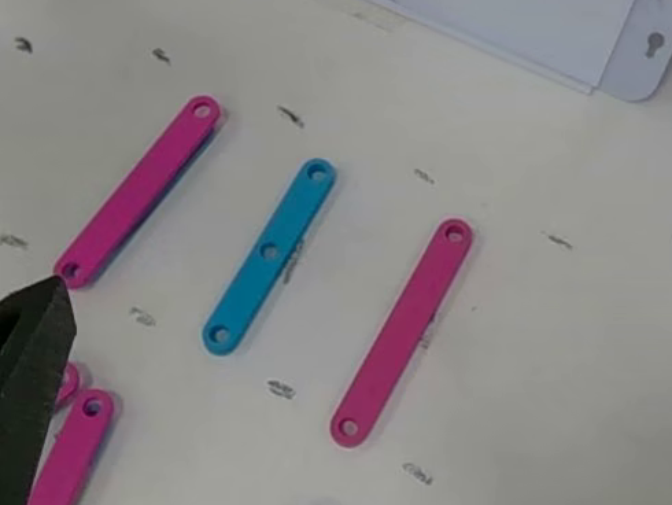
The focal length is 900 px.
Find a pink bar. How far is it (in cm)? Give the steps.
Pixel: (446, 251)
Edges: (340, 445), (463, 221)
Span in pixels = √((463 − 340)² + (445 − 221)²) = 256 px
Actual span ≈ 13.0 cm
Distance = focal length × actual span ÷ span in pixels = 900 × 13.0 ÷ 256 = 45.7 cm
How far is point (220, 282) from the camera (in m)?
0.459
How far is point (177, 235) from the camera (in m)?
0.470
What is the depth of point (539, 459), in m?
0.411
